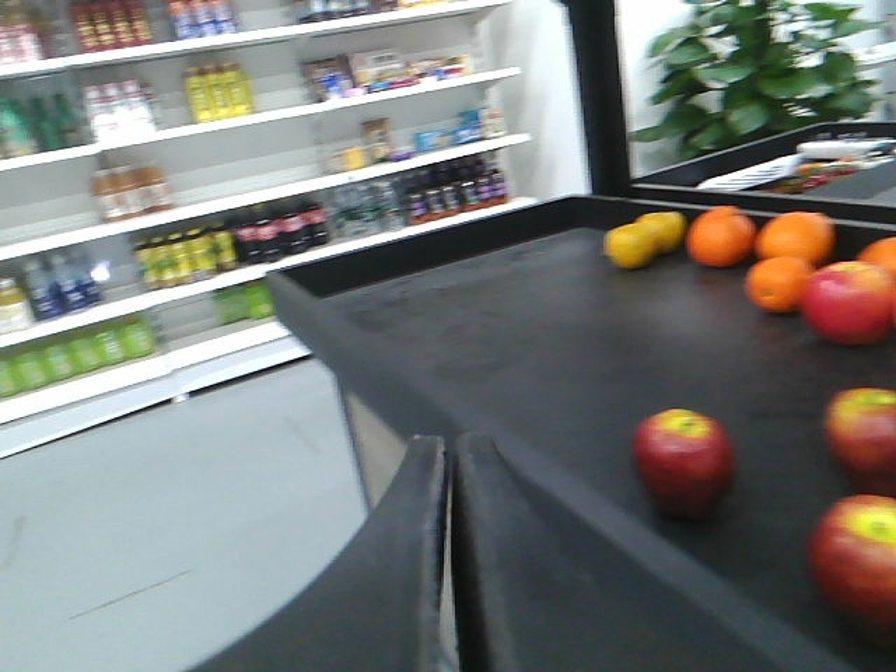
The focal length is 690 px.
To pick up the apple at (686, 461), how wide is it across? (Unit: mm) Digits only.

74

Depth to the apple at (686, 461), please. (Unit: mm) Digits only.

528

